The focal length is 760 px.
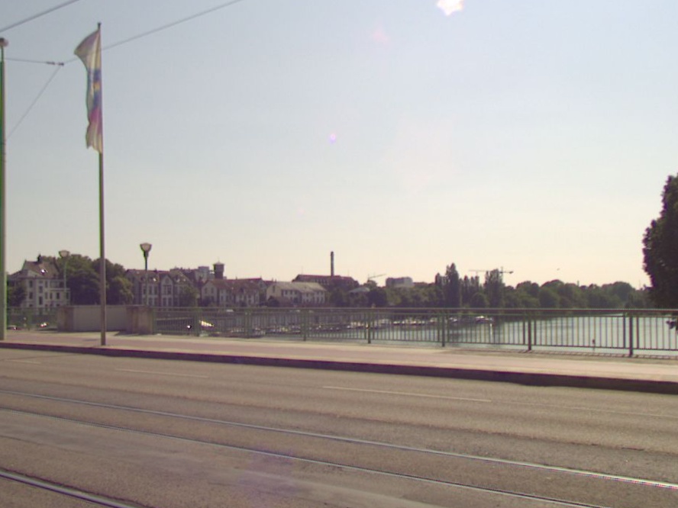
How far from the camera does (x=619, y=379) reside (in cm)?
1377

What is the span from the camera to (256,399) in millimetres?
11622

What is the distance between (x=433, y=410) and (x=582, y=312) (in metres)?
10.2

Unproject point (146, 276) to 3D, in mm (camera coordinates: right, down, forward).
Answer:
(-7423, 851, 28829)

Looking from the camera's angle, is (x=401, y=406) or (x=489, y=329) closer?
(x=401, y=406)

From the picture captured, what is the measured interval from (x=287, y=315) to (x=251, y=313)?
5.25 ft

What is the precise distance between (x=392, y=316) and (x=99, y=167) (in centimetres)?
1007

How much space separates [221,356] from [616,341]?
9.66 metres

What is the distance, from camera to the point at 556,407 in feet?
36.0

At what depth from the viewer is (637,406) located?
37.3 ft

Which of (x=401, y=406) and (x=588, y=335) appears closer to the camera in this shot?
(x=401, y=406)

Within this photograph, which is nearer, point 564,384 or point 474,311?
point 564,384

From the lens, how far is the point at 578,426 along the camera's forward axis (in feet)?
30.6

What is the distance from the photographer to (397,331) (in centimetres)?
2247

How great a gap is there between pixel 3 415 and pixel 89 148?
47.8 ft

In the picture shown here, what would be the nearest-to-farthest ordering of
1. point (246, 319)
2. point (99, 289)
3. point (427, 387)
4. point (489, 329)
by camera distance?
point (427, 387), point (489, 329), point (99, 289), point (246, 319)

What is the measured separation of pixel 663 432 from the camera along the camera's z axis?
8.91m

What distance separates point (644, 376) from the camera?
46.3 feet

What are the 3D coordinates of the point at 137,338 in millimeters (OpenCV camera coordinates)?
(-7669, 3113, 28202)

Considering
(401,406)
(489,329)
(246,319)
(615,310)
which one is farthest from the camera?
(246,319)

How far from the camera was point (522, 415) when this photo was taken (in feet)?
33.0

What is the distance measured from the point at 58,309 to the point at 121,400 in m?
23.1

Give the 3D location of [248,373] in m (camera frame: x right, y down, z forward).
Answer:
(-1.98, 2.54, 16.46)
